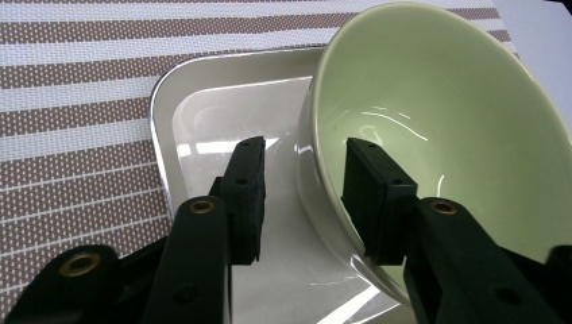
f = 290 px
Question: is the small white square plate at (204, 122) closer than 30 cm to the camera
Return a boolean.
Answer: true

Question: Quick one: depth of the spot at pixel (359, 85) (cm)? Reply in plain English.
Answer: I'd estimate 14 cm.

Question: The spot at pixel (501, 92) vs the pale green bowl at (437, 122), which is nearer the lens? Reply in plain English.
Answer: The closer one is the spot at pixel (501, 92).

